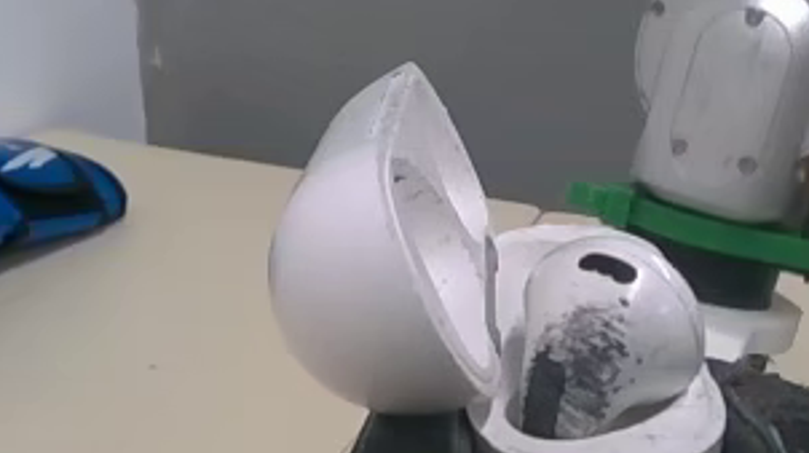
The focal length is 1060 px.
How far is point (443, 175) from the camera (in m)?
0.09
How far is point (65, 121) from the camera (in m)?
0.81
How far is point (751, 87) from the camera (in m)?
0.25
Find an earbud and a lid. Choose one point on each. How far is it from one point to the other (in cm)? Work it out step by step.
Earbud: at (612, 312), depth ≈ 8.2 cm
Lid: at (384, 250), depth ≈ 7.3 cm
Difference in the image plane ≈ 1.7 cm
Depth difference = 8.2 - 7.3 = 0.9 cm
Distance = sqrt(difference in the image plane^2 + depth difference^2) = sqrt(1.7^2 + 0.9^2) = 1.9 cm
